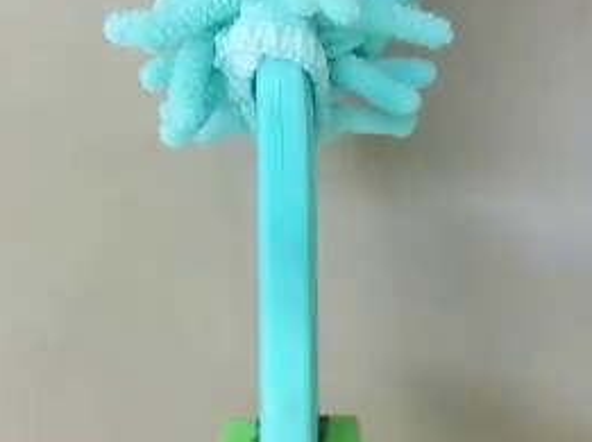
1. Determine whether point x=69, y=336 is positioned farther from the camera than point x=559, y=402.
yes
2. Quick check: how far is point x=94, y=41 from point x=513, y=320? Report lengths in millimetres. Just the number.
211
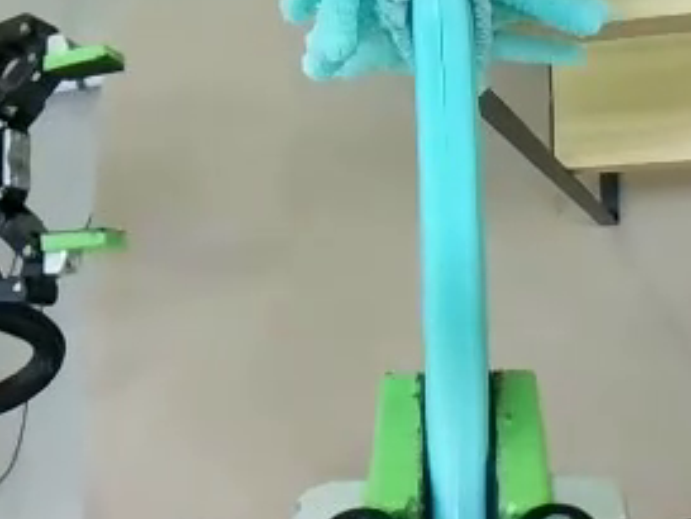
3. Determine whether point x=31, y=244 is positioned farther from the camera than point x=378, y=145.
no
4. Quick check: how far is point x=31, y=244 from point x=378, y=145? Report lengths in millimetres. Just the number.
265
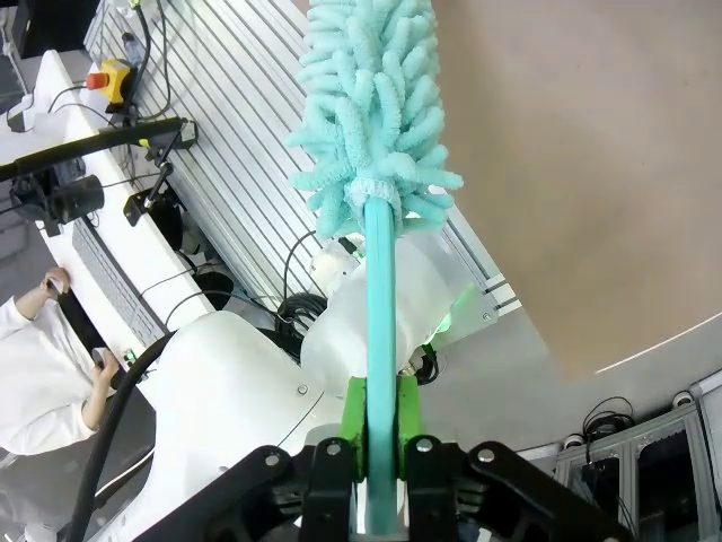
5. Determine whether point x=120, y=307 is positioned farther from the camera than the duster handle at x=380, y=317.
yes
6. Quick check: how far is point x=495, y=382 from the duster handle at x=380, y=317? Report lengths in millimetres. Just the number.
1466
